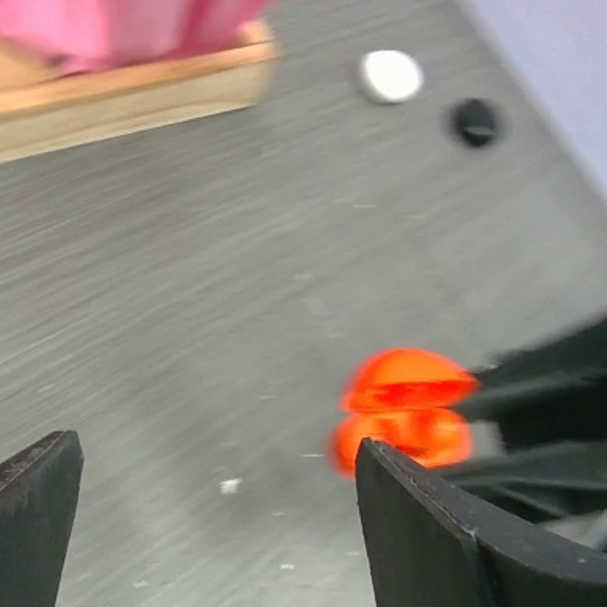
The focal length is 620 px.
- How wide is the black puck @ (477, 121) from the gripper's point of view?
[1] 0.049 m
[2] 0.070 m
- 1
- At what distance from the camera does the black puck @ (477, 121) appear?
[1] 0.199 m
[2] 0.335 m
[3] 0.564 m
[4] 0.949 m
- 3
- So how far is the case @ (405, 410) from the white puck @ (391, 74)?
[1] 0.443 m
[2] 0.825 m
- 1
- which one is more distant the white puck @ (391, 74) or the case
[1] the case
[2] the white puck
- 2
